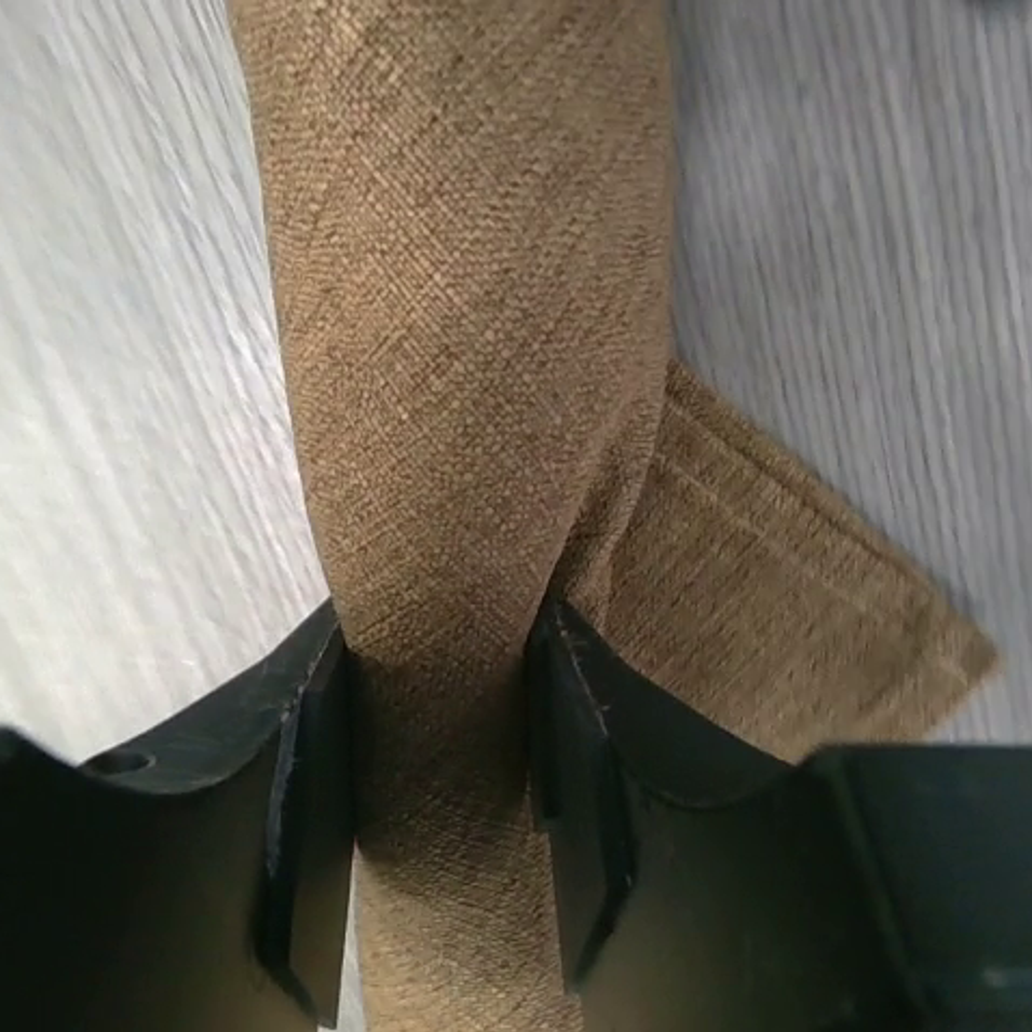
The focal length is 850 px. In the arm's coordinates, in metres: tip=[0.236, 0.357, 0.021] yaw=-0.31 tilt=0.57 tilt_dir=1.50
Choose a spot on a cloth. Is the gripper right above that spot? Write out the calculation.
Cloth: at (501, 430)
Spot straight below the gripper: (453, 619)
Offset right in the image ~ 0.010 m
Offset up in the image ~ 0.041 m
Image right, in the arm's axes = (cos(yaw), sin(yaw)) = (cos(-0.31), sin(-0.31)) = (0.952, -0.305)
Image up, in the arm's axes = (-sin(yaw), cos(yaw)) = (0.305, 0.952)
Move = offset right * image right + offset up * image up = 0.010 * (0.952, -0.305) + 0.041 * (0.305, 0.952) = (0.022, 0.036) m
Goal = tip + move = (0.236, 0.357) + (0.022, 0.036) = (0.258, 0.393) m
Length of the move = sqrt(0.022**2 + 0.036**2) = 0.042 m
Lined up (within 0.02 m)? 0.042 >= 0.02, so no
